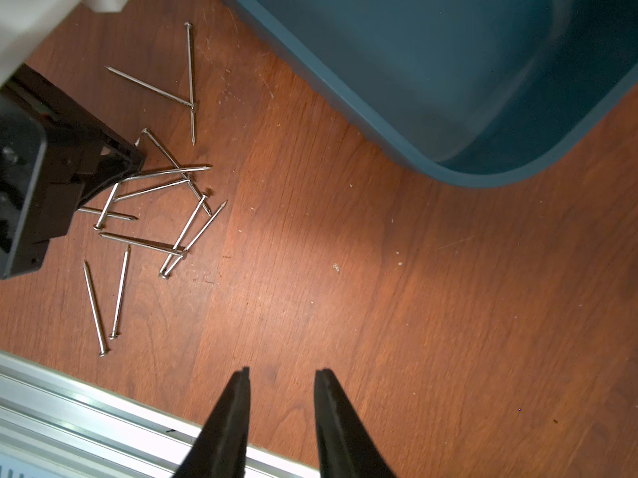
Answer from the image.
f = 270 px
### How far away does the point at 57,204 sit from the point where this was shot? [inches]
Approx. 4.4 in

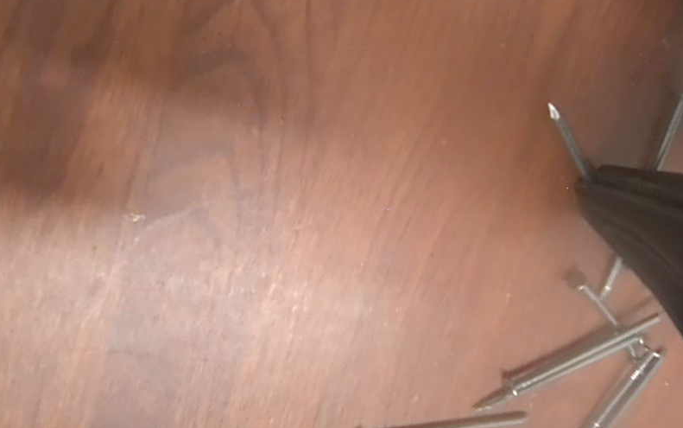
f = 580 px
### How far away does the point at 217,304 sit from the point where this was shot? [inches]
Approx. 6.2 in

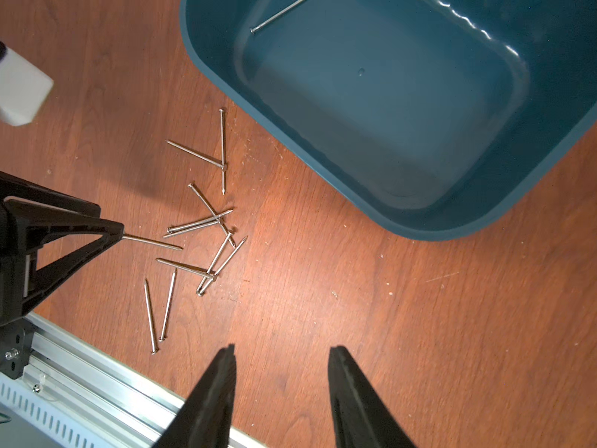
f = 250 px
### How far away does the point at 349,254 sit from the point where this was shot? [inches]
Approx. 8.6 in

